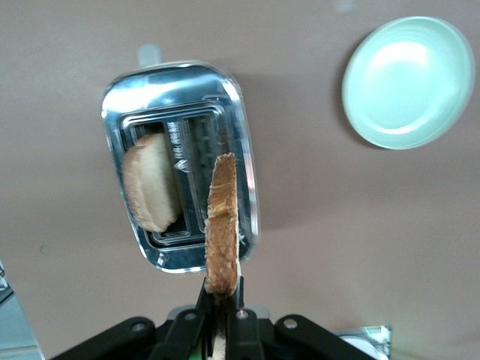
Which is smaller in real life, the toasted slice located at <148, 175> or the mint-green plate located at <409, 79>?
the toasted slice
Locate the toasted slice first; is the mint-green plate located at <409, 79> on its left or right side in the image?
right
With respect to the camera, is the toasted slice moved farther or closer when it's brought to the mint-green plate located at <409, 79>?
farther
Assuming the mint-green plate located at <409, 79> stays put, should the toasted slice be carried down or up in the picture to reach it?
up
